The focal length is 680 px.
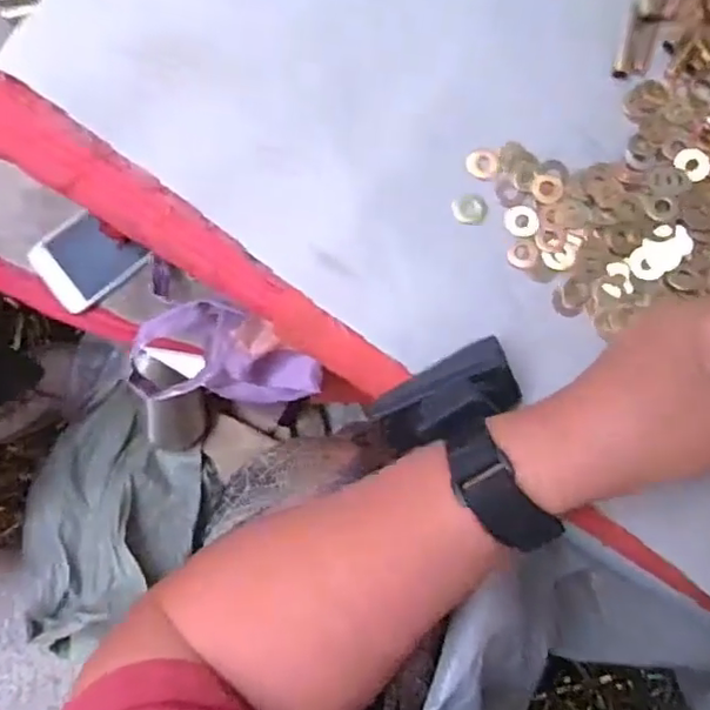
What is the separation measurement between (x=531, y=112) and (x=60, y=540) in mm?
777

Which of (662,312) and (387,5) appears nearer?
(662,312)

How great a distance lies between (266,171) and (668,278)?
0.715 feet

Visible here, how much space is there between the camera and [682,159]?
1.113 feet

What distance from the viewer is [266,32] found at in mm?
382

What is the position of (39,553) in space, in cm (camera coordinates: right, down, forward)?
(-37.9, 24.1, 88.0)

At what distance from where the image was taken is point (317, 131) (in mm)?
373

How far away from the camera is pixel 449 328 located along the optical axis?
343mm

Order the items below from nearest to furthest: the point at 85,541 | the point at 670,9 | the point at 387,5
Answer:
the point at 670,9
the point at 387,5
the point at 85,541

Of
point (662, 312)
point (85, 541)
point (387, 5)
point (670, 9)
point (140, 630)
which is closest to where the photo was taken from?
point (662, 312)

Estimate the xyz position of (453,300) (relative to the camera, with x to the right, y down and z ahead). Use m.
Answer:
(0.052, -0.029, 0.345)

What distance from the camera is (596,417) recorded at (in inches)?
10.63

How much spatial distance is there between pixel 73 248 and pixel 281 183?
0.289m

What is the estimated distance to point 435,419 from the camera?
1.004ft

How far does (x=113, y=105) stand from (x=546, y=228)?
0.769 feet

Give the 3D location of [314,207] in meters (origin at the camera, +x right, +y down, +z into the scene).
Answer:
(-0.020, -0.079, 0.364)

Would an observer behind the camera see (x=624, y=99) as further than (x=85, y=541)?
No

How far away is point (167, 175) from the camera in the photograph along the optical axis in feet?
1.201

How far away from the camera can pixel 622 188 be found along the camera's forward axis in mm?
342

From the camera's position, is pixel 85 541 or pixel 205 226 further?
pixel 85 541

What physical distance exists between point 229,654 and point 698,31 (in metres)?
0.389

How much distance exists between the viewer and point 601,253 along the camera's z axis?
0.337 m

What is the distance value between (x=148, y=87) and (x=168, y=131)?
2.5cm
